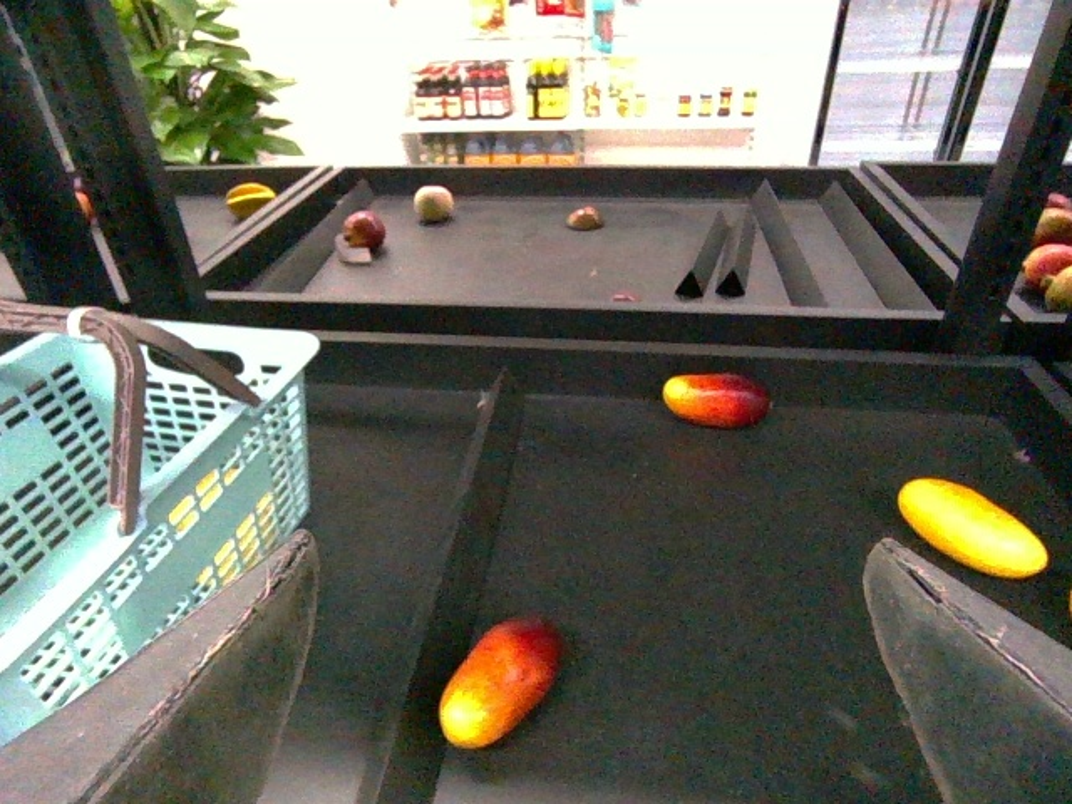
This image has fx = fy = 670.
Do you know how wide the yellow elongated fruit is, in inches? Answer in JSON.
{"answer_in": 2.6}
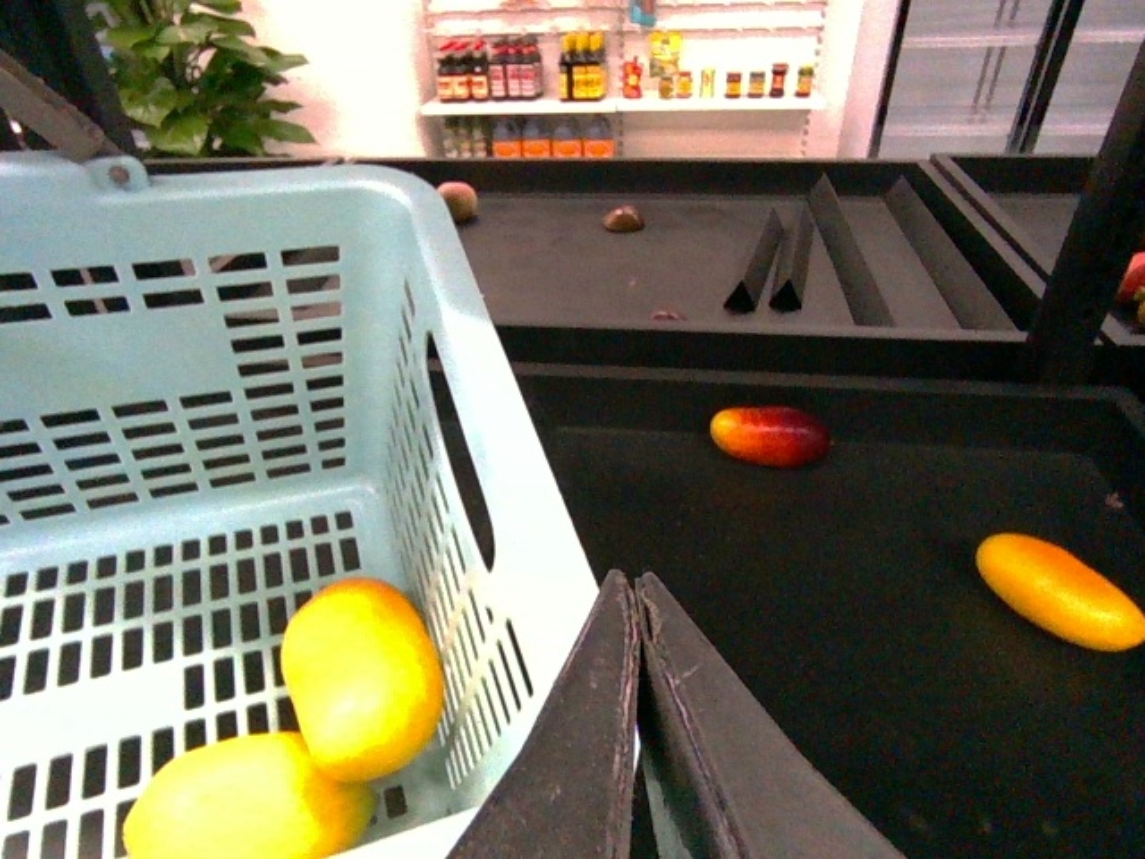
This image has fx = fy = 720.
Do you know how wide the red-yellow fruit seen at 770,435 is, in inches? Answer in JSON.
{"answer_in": 2.6}
